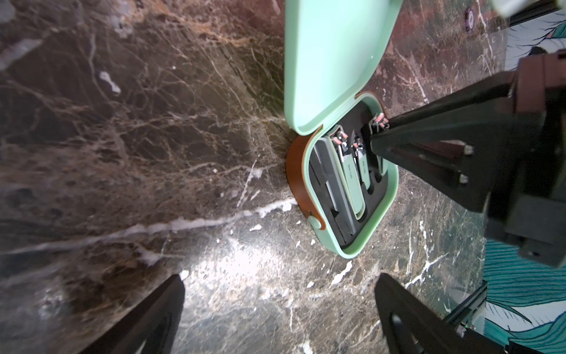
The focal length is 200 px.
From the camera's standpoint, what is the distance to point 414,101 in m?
0.253

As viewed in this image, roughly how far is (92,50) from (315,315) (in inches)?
8.54

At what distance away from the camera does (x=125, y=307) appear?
95 mm

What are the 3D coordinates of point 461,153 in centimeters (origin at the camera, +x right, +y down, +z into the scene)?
(11.1, -1.0, 12.0)

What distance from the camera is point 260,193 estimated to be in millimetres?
134

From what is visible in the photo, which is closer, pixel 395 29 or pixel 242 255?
pixel 242 255

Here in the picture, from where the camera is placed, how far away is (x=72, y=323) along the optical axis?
0.085 m

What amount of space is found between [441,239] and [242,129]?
0.392m

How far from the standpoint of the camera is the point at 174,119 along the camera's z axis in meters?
0.103

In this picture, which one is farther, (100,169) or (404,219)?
(404,219)

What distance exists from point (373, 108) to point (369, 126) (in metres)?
0.019

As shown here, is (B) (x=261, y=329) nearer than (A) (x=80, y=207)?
No

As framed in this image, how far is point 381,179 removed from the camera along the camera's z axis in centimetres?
19.2

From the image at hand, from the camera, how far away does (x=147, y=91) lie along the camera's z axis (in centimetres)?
9.6

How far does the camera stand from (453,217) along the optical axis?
36.9 cm

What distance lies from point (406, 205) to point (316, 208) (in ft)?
0.609

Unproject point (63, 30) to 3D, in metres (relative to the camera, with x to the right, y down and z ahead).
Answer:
(-0.086, -0.053, 0.079)

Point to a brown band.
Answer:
(295,171)
